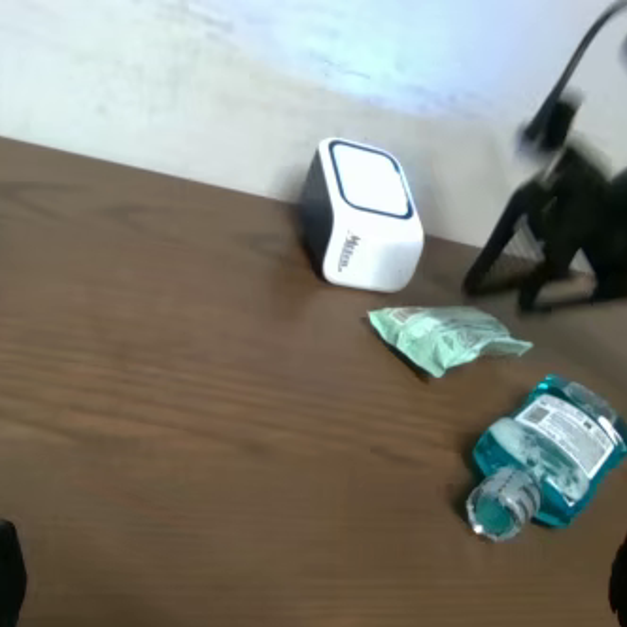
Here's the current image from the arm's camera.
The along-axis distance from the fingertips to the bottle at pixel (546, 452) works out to 22.7 cm.
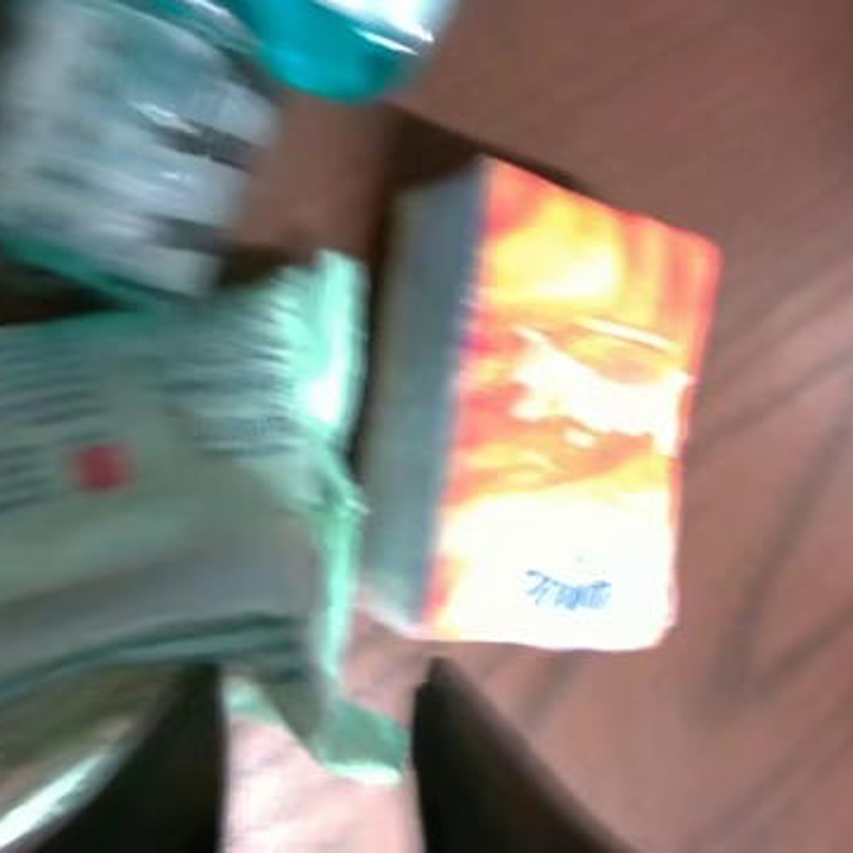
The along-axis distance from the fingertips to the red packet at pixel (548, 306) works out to 4.2 cm.
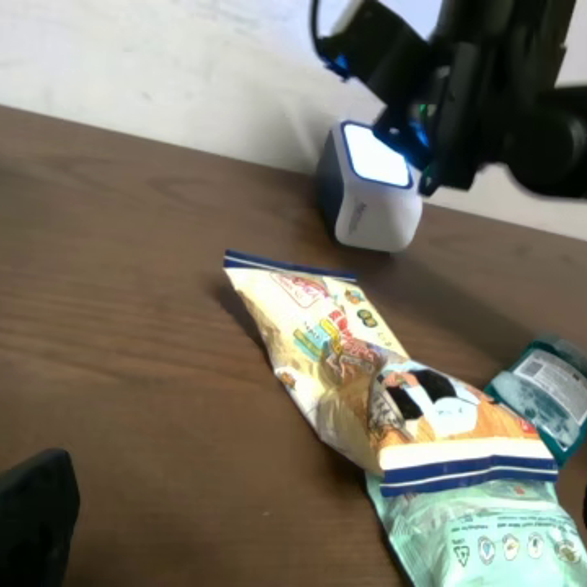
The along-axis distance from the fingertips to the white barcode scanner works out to 40.7 cm.
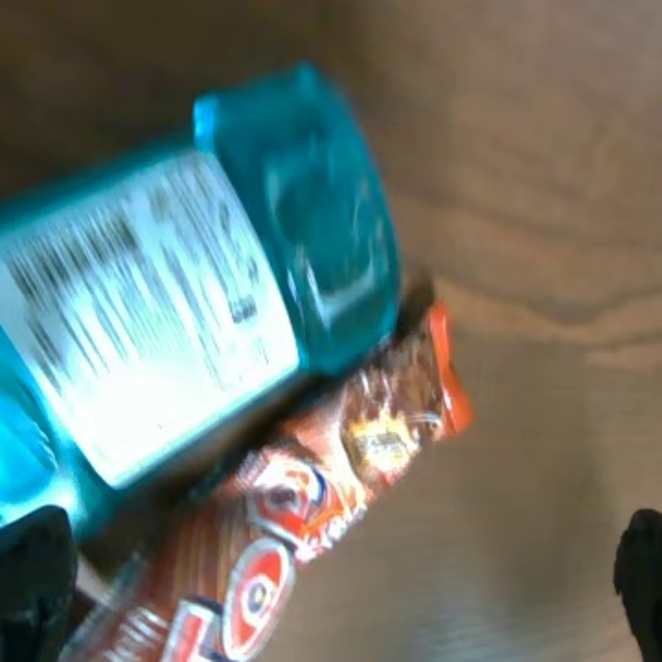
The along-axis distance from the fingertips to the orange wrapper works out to 3.5 cm.
